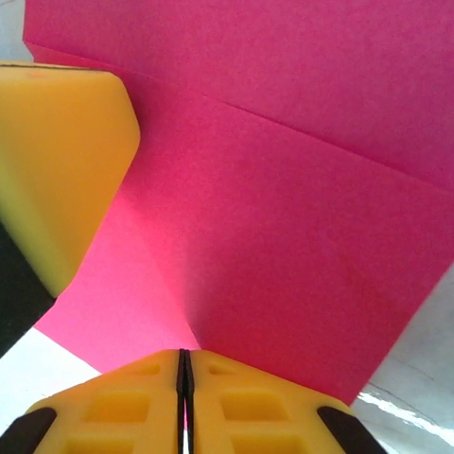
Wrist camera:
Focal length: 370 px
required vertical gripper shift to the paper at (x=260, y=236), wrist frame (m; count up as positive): 0.038
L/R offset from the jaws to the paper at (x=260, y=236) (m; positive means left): -0.015
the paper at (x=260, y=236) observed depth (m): 0.074
